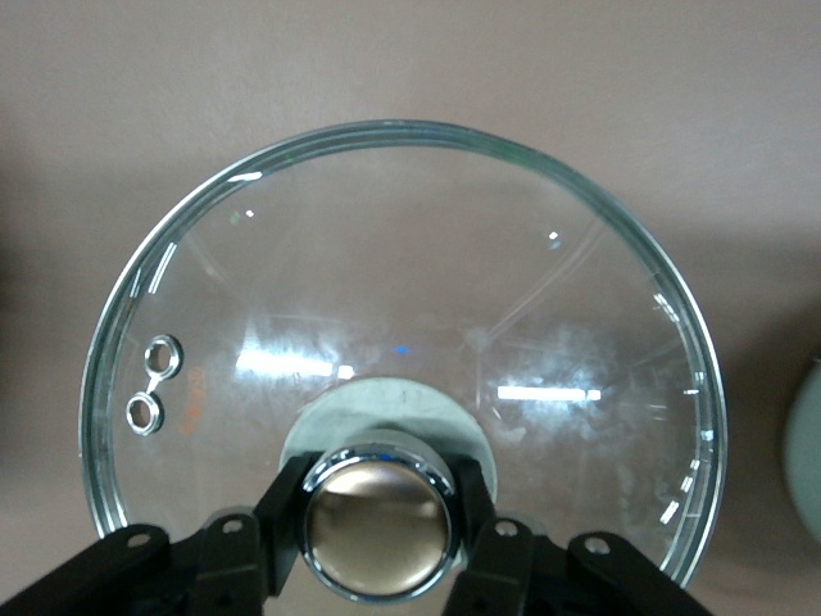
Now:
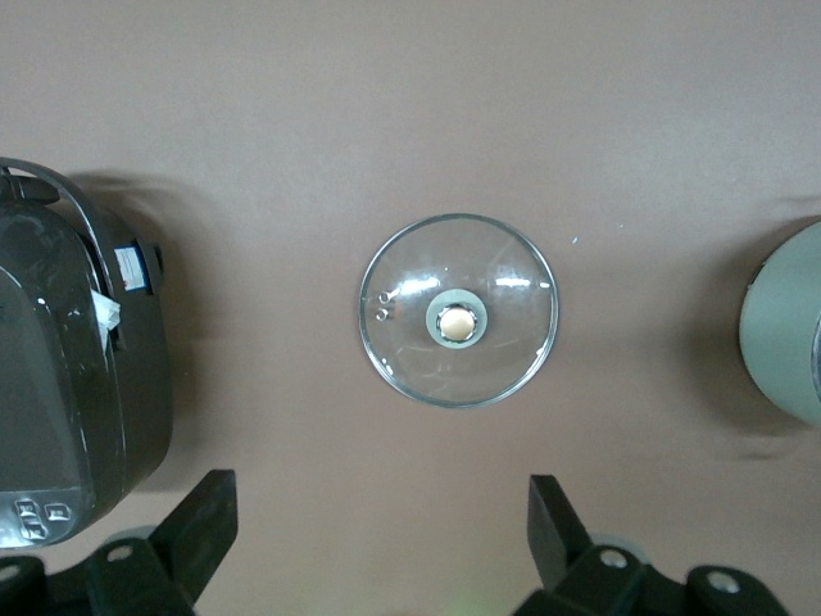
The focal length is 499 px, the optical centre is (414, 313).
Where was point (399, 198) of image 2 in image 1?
[284, 136]
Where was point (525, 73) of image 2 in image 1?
out of view
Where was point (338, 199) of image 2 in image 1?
[188, 124]
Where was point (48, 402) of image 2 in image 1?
out of view
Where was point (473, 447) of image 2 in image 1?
hidden
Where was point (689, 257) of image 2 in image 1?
[733, 299]
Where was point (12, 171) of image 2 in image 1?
out of view
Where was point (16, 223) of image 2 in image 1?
out of view
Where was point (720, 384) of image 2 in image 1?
[738, 493]
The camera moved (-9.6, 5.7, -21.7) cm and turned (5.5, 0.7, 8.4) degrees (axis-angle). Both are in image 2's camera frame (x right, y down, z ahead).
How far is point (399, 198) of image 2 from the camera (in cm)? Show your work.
Same point in image 1: (284, 136)
Lens distortion: small
Corrected for the turn = (284, 136) rotated by (-5.5, -0.7, -8.4) degrees = (261, 208)
Shift in x = 261 - 399 = -138 px
Pixels from centre = 261 - 414 = -153 px
Depth = (focal length * move right - pixels from centre * move ahead) / shift = (499 * (-9.6) - (-153) * (-21.7)) / (-138) = (-4790.4 - 3320.1) / (-138) = -8110.5 / (-138) = 58.8 cm
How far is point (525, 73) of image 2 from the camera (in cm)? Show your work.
Same point in image 1: out of view, so can't triangulate
Estimated depth ~ 55.4 cm
